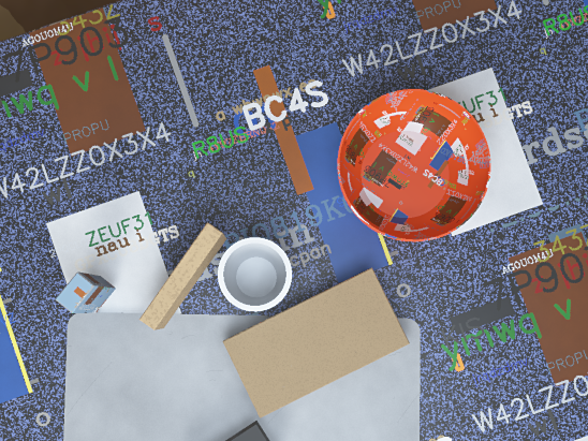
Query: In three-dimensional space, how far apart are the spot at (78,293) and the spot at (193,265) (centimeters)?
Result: 8.9
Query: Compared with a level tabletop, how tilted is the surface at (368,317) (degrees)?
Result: 0
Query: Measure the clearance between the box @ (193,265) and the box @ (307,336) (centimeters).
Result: 4.7
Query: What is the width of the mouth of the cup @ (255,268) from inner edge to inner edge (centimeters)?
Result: 4.8
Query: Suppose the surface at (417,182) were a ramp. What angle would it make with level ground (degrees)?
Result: 0
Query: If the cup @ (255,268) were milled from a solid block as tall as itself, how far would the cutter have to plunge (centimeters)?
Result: 6.1
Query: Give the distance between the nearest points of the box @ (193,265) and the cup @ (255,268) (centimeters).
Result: 1.1
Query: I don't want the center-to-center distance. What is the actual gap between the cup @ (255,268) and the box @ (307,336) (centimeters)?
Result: 0.9
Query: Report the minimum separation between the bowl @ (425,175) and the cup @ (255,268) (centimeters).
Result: 6.4
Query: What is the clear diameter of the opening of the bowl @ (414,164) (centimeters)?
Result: 11.9
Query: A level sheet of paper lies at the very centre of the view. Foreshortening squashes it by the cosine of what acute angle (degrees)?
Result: 6
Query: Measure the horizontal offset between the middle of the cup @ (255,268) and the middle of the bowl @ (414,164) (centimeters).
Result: 15.3
